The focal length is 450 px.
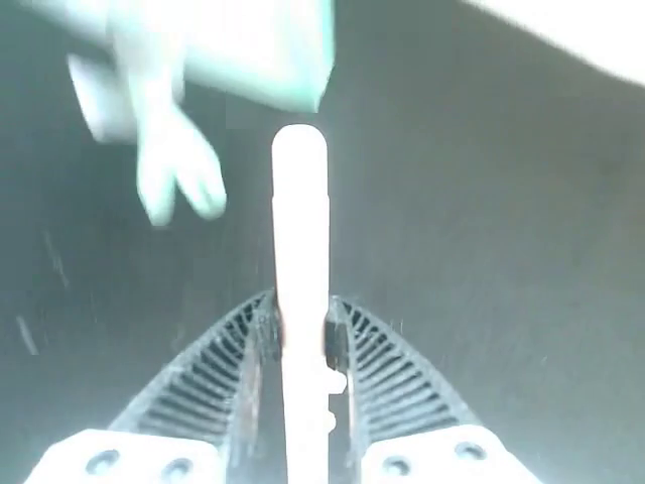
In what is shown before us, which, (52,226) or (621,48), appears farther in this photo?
(621,48)

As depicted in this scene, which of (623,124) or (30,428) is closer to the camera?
(30,428)

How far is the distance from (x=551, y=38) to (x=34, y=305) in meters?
0.39

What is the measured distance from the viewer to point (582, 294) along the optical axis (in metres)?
0.30

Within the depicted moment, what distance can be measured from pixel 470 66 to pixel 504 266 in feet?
0.47

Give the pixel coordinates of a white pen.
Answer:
(300,202)

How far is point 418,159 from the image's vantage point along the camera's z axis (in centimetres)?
30.2

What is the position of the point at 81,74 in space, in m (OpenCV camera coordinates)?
(-0.153, -0.102, 0.276)

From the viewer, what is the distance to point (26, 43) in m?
0.27

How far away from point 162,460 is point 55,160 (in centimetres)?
24.6

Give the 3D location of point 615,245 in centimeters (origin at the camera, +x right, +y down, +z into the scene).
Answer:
(19.2, 0.2, 31.1)

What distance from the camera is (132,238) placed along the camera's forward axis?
261mm

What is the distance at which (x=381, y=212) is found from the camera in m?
0.29

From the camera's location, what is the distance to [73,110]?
0.27m

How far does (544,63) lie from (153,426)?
0.36 meters

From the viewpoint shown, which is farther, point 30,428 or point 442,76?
point 442,76

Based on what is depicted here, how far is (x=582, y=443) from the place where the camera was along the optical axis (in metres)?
0.27

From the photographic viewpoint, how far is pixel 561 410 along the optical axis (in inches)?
10.86
